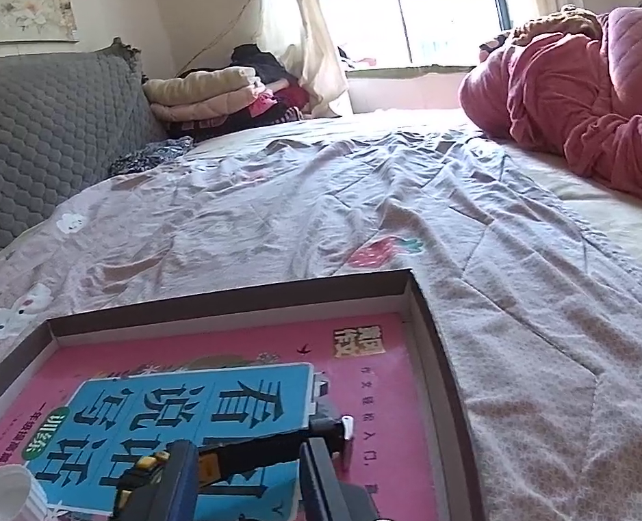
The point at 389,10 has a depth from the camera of one hundred nineteen inches.
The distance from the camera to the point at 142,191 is thirty-one inches.
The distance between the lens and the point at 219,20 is ninety-seven inches.
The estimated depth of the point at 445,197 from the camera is twenty-one inches.
